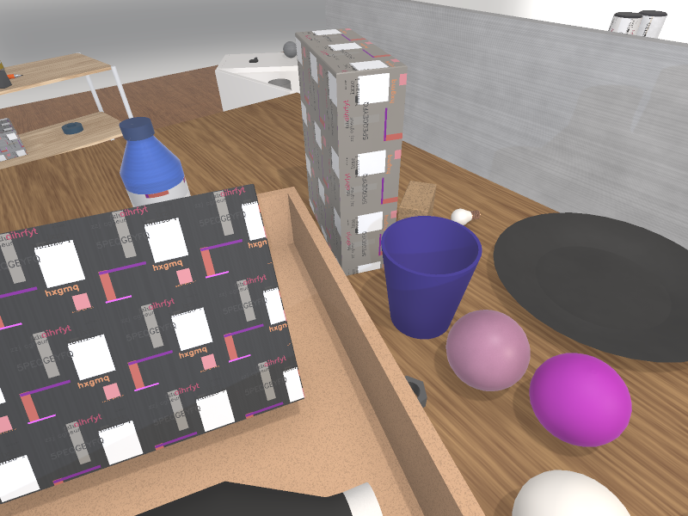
1. Which one is more distant from the lens: the cup near (429, 254) or the bulb near (464, 216)?
The bulb.
2. Next: the spot at (576, 383) or the spot at (165, 193), which is closer to the camera?
The spot at (576, 383).
3. Work out how far the ball near (488, 350) is from the camera's viewpoint. Round it.
~32 centimeters.
4. Tell me how far it is between the cup near (429, 254) and the spot at (178, 477). Round it.
~29 centimeters.
5. the depth at the spot at (115, 489)? Round it.
~30 centimeters.
6. From where this photo was taken, how far away is the spot at (178, 477)? Round it.
~30 centimeters.
